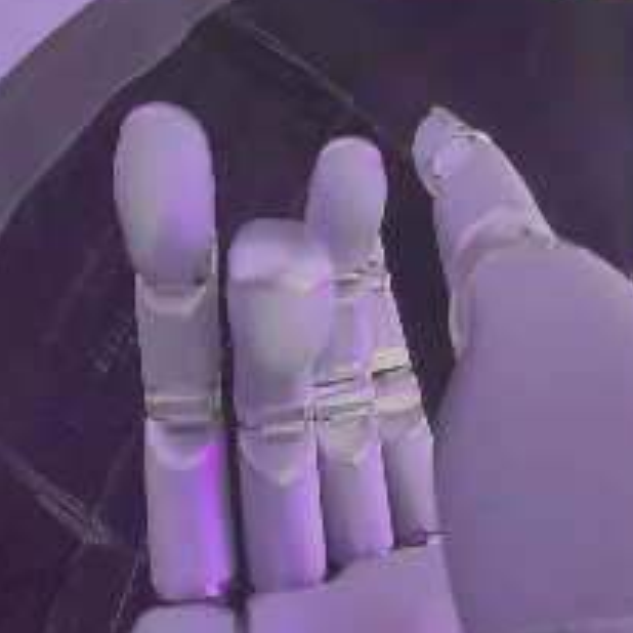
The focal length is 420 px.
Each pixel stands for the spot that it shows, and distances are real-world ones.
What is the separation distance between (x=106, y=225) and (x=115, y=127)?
172 millimetres

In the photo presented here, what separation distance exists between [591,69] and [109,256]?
113.3 cm

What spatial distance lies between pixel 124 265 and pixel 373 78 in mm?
613

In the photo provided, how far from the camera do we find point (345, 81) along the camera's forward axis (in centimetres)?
90.4

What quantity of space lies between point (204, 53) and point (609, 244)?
1206mm

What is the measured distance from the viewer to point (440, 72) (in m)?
0.871

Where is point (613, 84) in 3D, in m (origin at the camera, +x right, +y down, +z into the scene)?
(0.731, -0.495, 0.806)

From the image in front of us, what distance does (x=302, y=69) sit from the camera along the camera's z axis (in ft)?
2.866

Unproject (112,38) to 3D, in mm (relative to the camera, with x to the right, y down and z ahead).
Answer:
(-144, -138, 244)

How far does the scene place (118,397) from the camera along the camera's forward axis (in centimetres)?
69.9

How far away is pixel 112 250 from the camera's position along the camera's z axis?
763mm

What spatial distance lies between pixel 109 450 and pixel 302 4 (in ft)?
2.568

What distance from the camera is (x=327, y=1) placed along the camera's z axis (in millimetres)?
816

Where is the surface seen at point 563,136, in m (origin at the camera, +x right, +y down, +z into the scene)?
(0.626, -0.386, 0.904)

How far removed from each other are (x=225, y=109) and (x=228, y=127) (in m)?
0.038

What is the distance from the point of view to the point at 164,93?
0.819 metres

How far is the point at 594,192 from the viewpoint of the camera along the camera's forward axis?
96.8cm

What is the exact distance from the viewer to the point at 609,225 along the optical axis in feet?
3.326
